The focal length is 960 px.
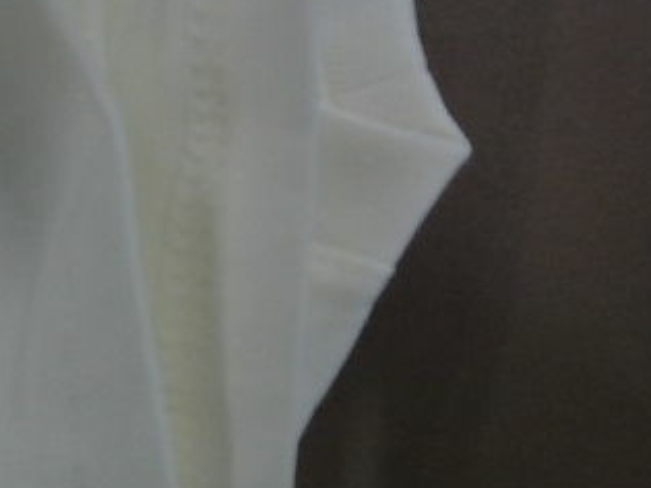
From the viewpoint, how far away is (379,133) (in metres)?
0.149

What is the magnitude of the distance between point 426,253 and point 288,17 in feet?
0.139

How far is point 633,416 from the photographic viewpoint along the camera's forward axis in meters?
0.163

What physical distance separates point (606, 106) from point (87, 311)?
0.089 m

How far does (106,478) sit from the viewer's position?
0.473ft

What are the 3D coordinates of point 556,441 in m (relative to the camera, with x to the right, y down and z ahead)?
(0.040, 0.034, 0.161)

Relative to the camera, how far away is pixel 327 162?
14.8 centimetres

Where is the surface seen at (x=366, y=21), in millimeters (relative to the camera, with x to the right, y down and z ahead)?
(6, -34, 148)

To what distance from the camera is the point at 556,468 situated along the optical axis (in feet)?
0.528

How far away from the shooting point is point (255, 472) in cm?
14.8

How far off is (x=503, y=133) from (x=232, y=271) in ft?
0.163

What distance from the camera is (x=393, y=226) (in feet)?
0.494

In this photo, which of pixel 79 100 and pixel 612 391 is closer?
pixel 79 100

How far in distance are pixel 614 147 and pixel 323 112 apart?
51mm

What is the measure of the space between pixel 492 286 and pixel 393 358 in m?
0.020

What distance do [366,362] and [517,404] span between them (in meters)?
0.027

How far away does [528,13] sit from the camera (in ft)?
0.510

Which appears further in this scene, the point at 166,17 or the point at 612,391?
the point at 612,391

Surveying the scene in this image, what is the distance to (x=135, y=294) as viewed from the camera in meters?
0.143

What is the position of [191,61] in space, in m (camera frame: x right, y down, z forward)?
(-0.019, -0.026, 0.142)
